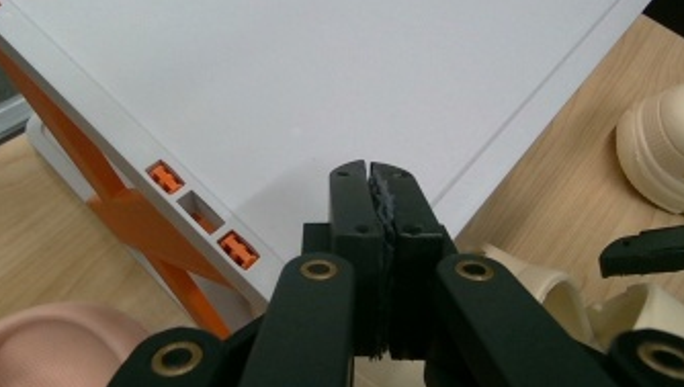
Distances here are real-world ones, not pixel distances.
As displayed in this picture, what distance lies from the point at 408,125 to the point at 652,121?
0.30 meters

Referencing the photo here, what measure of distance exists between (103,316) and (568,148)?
1.173 ft

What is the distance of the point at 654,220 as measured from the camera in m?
0.35

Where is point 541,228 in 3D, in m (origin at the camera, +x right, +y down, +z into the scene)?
(0.145, 0.025, 0.329)

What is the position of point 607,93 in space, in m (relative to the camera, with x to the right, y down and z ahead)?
(0.243, -0.092, 0.416)

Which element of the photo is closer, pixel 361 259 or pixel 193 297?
pixel 361 259

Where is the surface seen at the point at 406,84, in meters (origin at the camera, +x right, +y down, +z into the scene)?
(0.020, -0.033, 0.136)

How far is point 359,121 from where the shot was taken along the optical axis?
12.7 centimetres

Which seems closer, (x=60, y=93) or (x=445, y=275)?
(x=445, y=275)

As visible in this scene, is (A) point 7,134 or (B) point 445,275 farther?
(A) point 7,134

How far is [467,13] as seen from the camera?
0.519 ft

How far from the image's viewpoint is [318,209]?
4.22 inches

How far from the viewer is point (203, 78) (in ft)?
0.41

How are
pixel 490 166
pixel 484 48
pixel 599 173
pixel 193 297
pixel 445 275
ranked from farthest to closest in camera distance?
pixel 599 173, pixel 193 297, pixel 484 48, pixel 490 166, pixel 445 275

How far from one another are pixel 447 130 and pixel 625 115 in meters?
0.31

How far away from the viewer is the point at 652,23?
48.7 cm

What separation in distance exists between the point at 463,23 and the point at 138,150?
0.375 feet

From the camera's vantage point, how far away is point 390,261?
0.08m

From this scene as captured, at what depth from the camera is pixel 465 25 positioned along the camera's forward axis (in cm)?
15.5

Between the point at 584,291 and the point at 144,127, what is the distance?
30.4 cm

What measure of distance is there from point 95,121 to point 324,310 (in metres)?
0.09

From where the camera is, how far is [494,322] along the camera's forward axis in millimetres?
61

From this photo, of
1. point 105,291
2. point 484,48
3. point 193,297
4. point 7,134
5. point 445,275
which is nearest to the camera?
point 445,275
